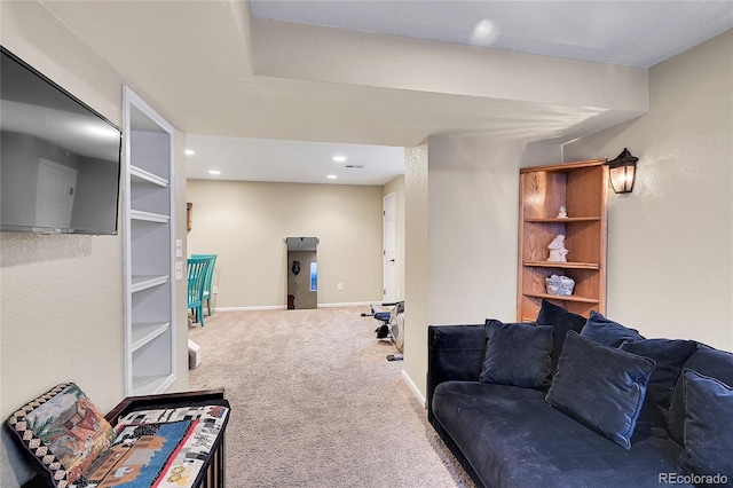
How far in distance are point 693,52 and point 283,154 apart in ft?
12.2

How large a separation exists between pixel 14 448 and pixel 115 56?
154 centimetres

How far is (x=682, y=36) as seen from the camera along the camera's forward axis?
180cm

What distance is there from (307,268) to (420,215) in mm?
3786

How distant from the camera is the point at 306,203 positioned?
6.20m

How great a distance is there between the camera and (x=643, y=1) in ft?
5.08

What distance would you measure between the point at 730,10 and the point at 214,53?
245cm

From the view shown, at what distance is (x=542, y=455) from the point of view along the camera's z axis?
4.22 feet

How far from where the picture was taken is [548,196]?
279cm

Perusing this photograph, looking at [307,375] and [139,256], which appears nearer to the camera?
[139,256]

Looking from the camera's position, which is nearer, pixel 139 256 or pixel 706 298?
pixel 706 298

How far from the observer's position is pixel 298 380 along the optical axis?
3037mm

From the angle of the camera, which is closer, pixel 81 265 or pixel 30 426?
pixel 30 426

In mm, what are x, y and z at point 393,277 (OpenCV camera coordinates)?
(485, 609, 5914)

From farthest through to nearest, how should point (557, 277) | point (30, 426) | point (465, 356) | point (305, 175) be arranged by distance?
point (305, 175) > point (557, 277) > point (465, 356) > point (30, 426)

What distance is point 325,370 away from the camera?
328 cm

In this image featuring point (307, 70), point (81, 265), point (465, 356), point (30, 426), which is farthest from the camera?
point (465, 356)

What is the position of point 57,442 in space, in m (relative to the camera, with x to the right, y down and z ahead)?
(-1.00, 0.64, 1.06)

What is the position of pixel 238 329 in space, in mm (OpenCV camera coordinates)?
(-1843, 1232, 4734)

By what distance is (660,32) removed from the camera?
1.77 metres

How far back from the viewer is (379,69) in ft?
5.78

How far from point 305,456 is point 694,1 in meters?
3.13

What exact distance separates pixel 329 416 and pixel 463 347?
1149mm
